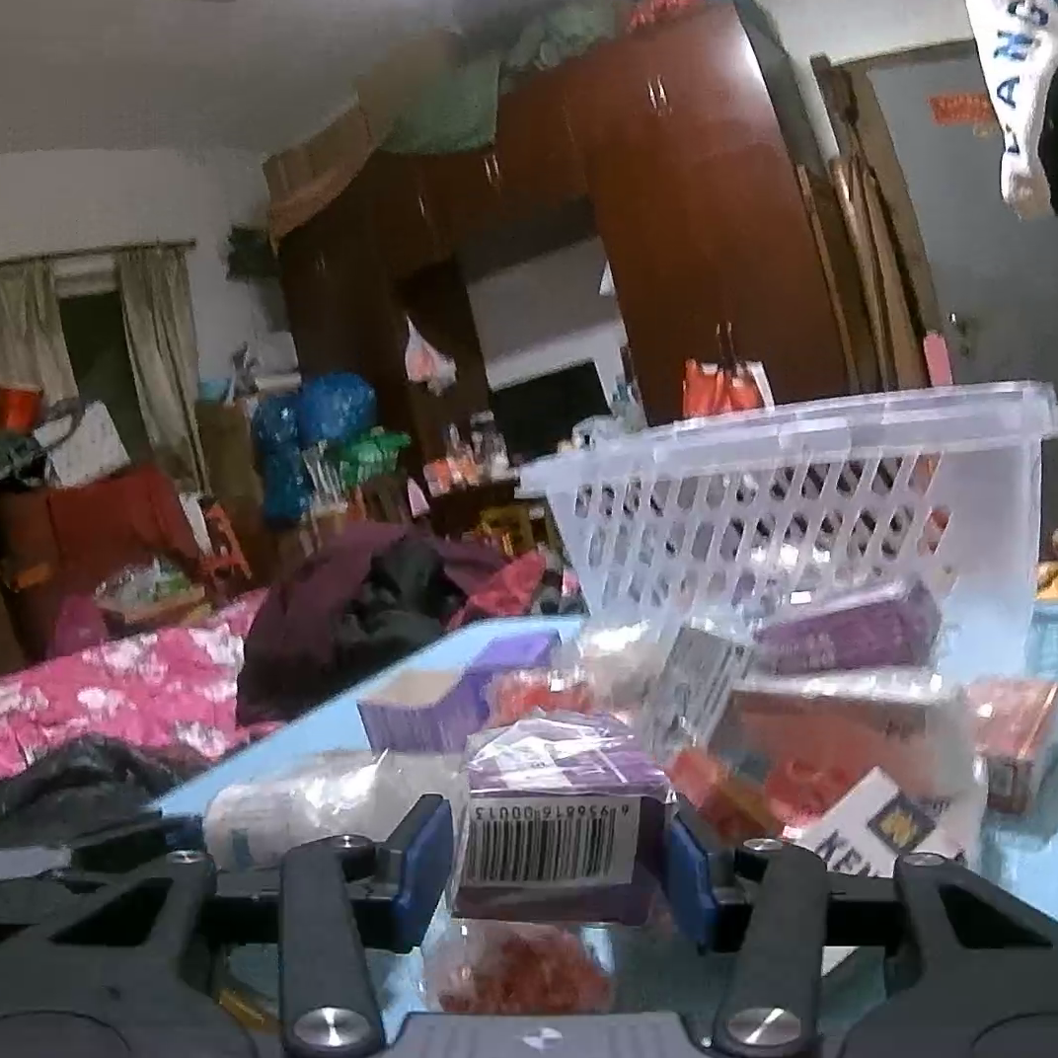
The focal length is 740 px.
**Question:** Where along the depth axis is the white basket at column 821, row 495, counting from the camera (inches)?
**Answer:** The camera is 11.8 in from the white basket at column 821, row 495.

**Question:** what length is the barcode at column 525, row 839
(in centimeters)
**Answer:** About 2.9 cm, I think.

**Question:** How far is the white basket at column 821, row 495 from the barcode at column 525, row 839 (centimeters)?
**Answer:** Looks like 23.5 cm.

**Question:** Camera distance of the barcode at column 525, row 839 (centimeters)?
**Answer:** It's 12.3 cm away.

